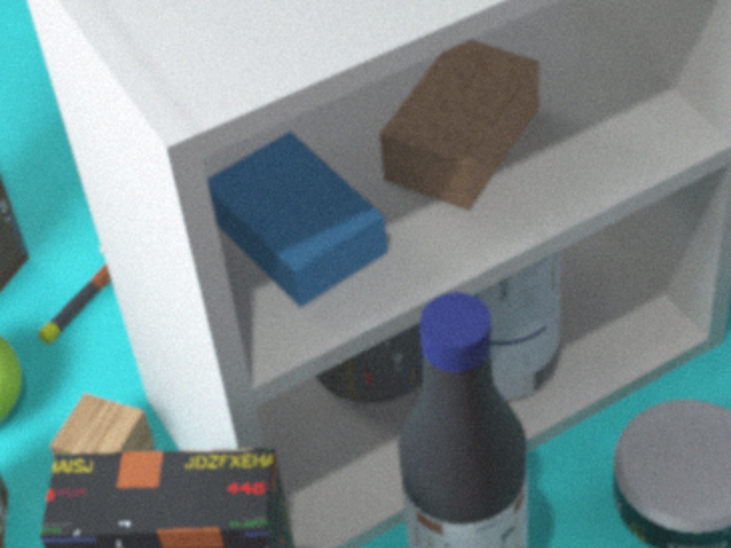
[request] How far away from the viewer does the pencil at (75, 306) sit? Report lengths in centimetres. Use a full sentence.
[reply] The pencil at (75, 306) has a depth from the camera of 100.2 cm.
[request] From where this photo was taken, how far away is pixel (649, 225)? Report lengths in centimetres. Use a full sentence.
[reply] The depth of pixel (649, 225) is 94.6 cm.
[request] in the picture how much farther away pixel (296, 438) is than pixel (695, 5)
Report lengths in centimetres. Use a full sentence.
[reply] Seen from the camera, pixel (296, 438) lies further off than pixel (695, 5) by about 13.0 cm.
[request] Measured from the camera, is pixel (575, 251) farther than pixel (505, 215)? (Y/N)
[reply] Y
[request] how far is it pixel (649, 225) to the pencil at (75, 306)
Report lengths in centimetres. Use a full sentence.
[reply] The Euclidean distance from pixel (649, 225) to the pencil at (75, 306) measures 34.8 cm.
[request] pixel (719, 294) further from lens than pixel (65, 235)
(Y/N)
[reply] N
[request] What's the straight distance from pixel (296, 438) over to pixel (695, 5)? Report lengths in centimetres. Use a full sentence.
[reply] The estimated distance from pixel (695, 5) to pixel (296, 438) is 33.0 cm.
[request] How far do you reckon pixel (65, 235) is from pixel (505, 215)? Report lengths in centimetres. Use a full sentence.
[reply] The segment joining pixel (65, 235) and pixel (505, 215) has a length of 36.0 cm.
